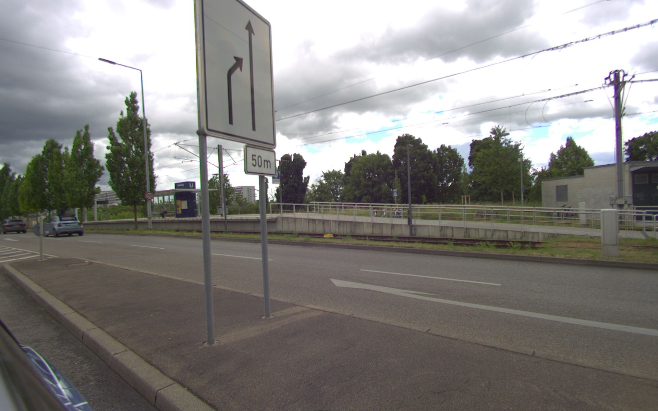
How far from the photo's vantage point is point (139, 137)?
85.7 ft

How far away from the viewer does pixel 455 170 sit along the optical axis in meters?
44.7

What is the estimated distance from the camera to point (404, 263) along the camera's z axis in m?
9.05

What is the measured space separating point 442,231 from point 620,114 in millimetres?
12274

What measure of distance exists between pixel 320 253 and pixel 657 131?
50212mm

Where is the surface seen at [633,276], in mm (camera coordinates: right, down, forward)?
(6038, 1376, 6671)

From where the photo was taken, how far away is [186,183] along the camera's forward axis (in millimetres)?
34244

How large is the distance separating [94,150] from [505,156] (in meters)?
38.6

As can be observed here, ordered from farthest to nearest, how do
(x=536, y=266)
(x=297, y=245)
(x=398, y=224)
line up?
1. (x=398, y=224)
2. (x=297, y=245)
3. (x=536, y=266)

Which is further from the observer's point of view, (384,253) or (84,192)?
(84,192)

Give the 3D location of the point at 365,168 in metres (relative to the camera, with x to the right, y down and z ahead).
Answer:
(5.35, -4.53, 44.11)

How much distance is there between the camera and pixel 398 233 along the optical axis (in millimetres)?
18476

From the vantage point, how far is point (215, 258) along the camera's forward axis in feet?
35.5

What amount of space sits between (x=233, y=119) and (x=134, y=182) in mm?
25105

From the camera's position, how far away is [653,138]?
4060 centimetres

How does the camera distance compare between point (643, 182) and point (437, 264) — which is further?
point (643, 182)

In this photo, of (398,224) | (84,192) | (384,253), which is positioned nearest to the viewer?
(384,253)

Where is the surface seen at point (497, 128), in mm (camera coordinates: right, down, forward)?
(15472, -6607, 30493)

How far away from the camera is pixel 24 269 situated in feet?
28.1

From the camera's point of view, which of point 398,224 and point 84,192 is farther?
point 84,192

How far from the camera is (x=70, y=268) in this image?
8.52 metres

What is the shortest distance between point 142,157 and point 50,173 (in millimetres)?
17206

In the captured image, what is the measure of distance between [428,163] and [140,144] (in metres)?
32.8
